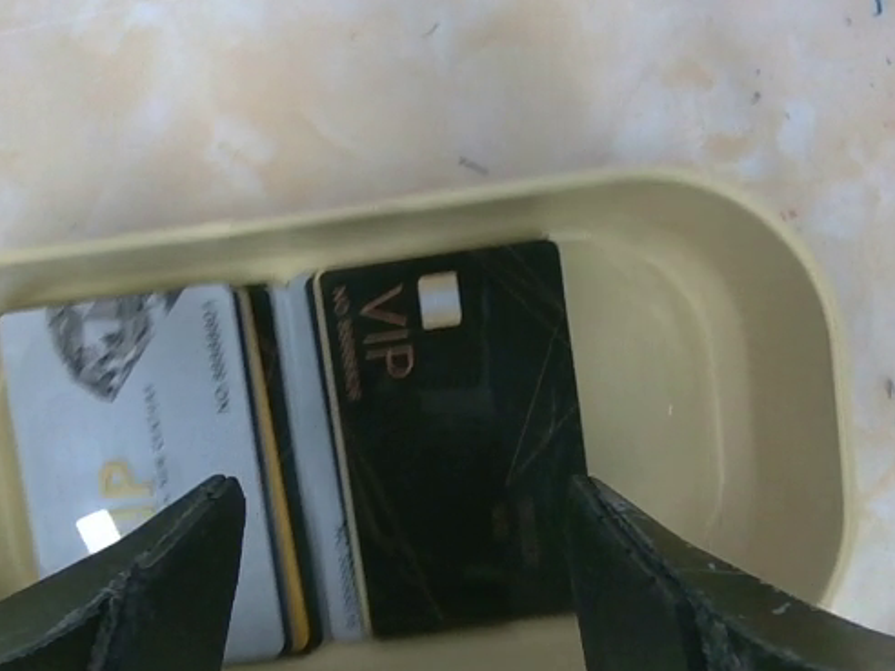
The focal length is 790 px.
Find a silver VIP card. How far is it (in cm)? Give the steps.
Pixel: (124, 364)
Edges: (26, 502), (258, 466)
Apparent size = sqrt((258 - 26)^2 + (502 - 466)^2) = 235 px
Actual size ≈ 5.5 cm
Distance from the camera = focal length * actual size / apparent size = 790 * 5.5 / 235 = 18.5 cm
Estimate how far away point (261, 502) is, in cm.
17.7
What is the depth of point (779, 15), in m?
0.177
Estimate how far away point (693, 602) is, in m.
0.088
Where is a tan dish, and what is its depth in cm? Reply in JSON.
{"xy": [708, 350], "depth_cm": 18.4}
